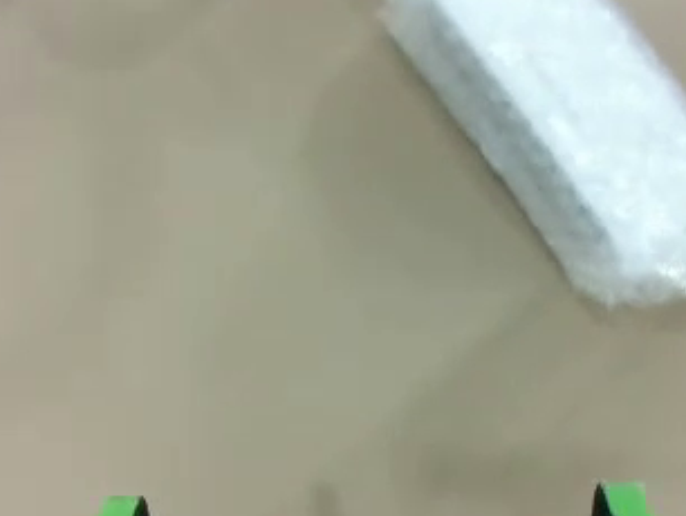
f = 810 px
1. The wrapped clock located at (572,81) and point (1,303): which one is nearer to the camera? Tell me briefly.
the wrapped clock located at (572,81)
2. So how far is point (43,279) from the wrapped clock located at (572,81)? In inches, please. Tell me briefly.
Just about 9.1in.
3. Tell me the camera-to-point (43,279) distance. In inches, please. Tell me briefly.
It's roughly 13.4in from the lens.
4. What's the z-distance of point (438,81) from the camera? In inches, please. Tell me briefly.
Roughly 12.6in.
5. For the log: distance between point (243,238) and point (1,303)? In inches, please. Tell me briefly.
I'd say 4.4in.
